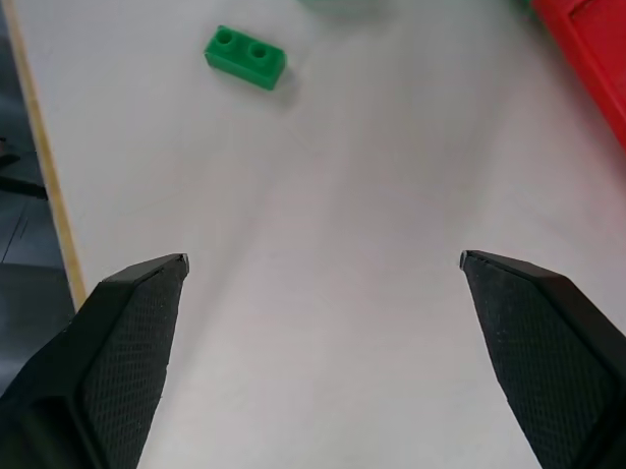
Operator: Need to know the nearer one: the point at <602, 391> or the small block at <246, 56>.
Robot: the point at <602, 391>
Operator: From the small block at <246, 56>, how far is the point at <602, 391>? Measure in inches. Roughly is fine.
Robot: 7 inches
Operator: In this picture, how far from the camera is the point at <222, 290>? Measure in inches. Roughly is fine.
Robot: 6 inches
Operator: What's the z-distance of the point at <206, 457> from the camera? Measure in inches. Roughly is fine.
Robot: 6 inches
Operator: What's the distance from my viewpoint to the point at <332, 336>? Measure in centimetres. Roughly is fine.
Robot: 16 centimetres
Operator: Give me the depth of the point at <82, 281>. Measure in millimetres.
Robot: 164 millimetres
